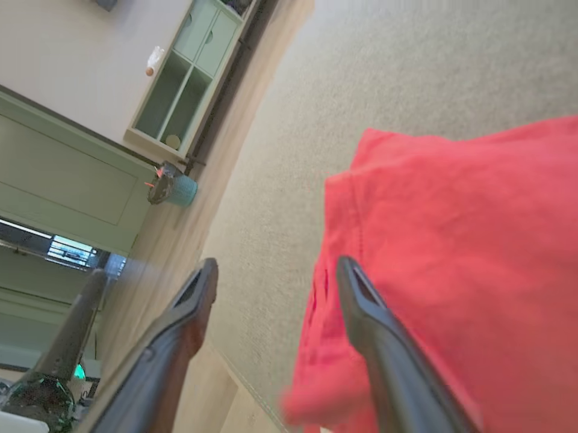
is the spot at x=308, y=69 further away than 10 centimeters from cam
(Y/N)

Y

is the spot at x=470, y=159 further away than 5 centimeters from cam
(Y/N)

Y

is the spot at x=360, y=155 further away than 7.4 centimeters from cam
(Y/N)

Y

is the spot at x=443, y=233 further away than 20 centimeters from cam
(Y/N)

N

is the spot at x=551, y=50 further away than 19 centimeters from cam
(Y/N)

N

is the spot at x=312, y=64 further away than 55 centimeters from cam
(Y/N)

N

